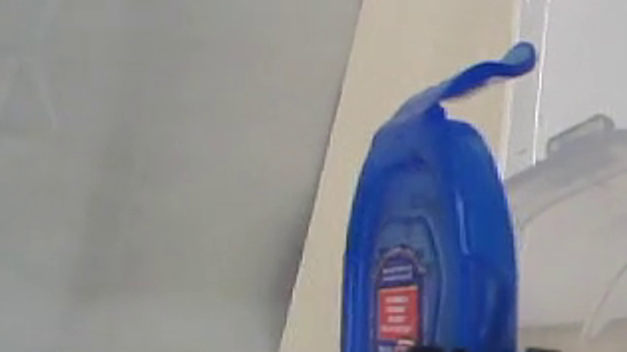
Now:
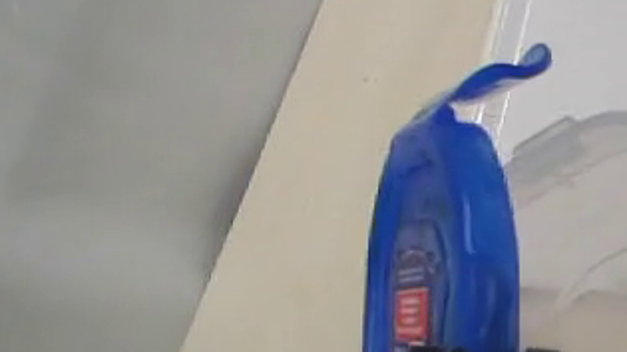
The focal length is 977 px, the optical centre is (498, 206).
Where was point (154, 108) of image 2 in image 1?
[198, 193]
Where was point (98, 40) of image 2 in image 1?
[135, 136]
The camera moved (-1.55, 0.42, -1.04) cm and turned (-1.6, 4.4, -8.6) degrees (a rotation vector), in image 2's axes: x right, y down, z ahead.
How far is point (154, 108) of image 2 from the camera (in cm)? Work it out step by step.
Match in image 1: (198, 193)
Lens distortion: small
Without the rotation = (198, 193) rotated by (1.6, -4.4, 8.6) degrees = (121, 113)
Parallax in x = 121 − 154 = -33 px
Pixels from centre = 121 − 498 = -377 px
Depth = (focal length × move right − pixels from centre × move ahead) ÷ parallax = (977 × (-1.55) − (-377) × (-1.04)) ÷ (-33) = (-1514.35 − 392.08) ÷ (-33) = -1906.43 ÷ (-33) = 57.8 cm
